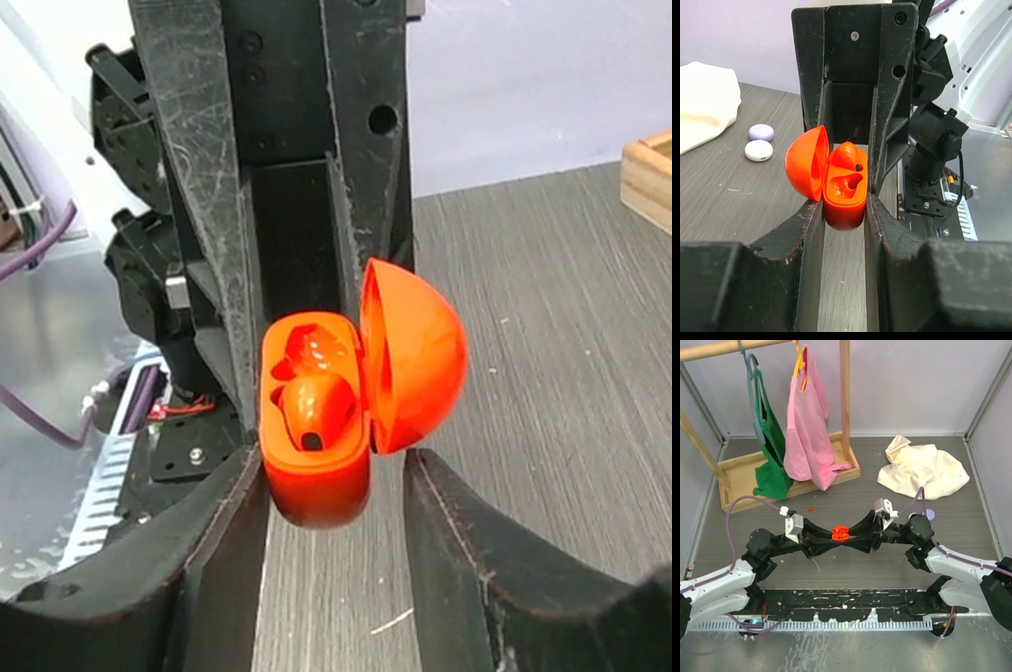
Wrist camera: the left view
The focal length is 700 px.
1. How far does the point at (422, 174) sit from the seated earbud at (316, 408)?
About 25.2 inches
2. How far does the point at (309, 327) sit from the point at (192, 451)?
About 13.5 inches
3. How far does the point at (302, 307) sit from the point at (347, 355)?
About 3.3 inches
